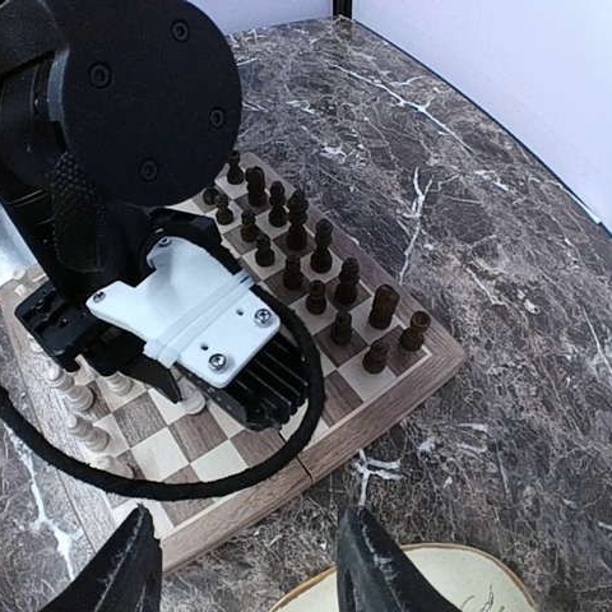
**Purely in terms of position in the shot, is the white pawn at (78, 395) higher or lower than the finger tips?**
higher

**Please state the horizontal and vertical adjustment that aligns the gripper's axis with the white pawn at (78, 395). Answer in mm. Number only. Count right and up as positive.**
[-117, -89]

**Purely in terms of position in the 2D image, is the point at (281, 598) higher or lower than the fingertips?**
lower

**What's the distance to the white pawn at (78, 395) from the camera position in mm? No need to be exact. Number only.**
281

